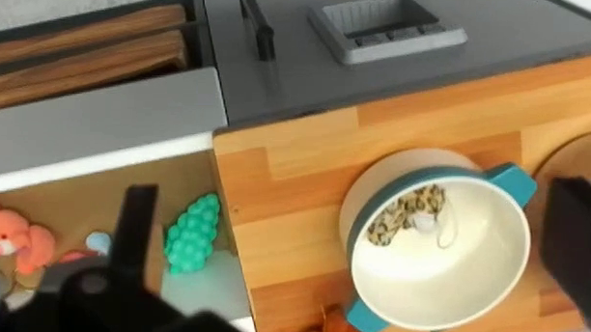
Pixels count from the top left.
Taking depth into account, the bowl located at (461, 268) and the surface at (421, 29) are 0.195 m apart.
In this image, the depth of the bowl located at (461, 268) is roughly 0.513 m.
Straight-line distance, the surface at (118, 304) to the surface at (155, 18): 0.788 m.
